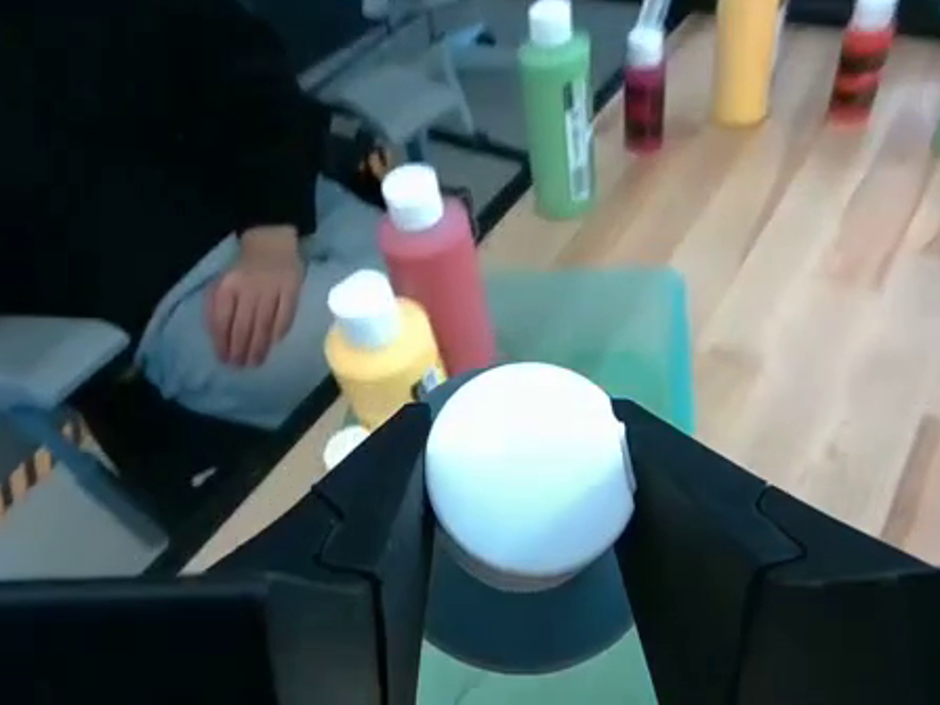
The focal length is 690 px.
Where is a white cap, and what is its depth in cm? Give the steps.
Pixel: (528, 482)
Edge pixels: (510, 364), (546, 588)
Size in the image = sqrt((546 - 510)^2 + (588 - 364)^2) = 227 px
Real size: about 2.8 cm
Depth = focal length * real size / size in the image = 690 * 2.8 / 227 = 8.5 cm
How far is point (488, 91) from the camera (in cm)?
227.4
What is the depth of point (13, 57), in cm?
61.0
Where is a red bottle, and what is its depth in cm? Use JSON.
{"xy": [871, 32], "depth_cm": 50.9}
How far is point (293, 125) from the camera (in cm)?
81.2
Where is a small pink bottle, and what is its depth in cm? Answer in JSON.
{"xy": [425, 240], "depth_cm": 34.5}
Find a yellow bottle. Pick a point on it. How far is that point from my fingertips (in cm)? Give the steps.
Where the fingertips would meet: pixel (533, 441), depth: about 10.9 cm
Yellow bottle: pixel (379, 348), depth: about 29.8 cm
Ahead = object depth - fingertip depth = 29.8 - 10.9 = 18.9 cm
Right of the fingertips: about -4.8 cm
Down from the fingertips: about -0.8 cm
Straight-line distance = sqrt(ahead^2 + right^2 + down^2) = sqrt(18.9^2 + (-4.8)^2 + (-0.8)^2) = 19.5 cm
